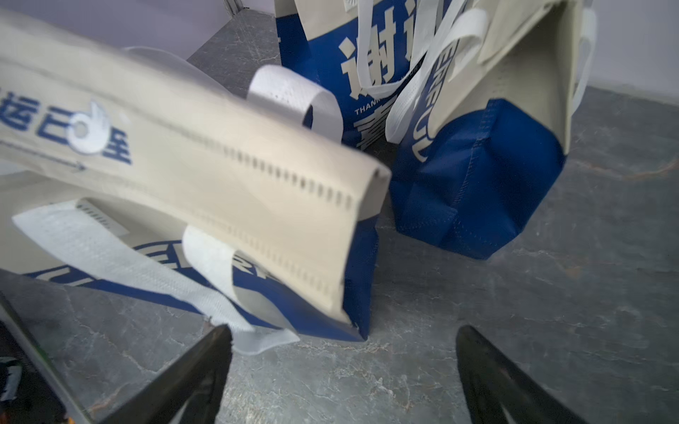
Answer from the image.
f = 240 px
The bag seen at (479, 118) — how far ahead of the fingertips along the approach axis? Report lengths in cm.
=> approximately 12.0 cm
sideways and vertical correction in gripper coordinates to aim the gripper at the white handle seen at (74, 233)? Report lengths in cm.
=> left 10.1 cm and up 4.0 cm
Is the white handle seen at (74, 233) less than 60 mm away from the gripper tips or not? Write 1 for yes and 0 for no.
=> 0
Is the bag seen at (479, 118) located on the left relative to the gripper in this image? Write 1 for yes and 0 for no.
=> 0
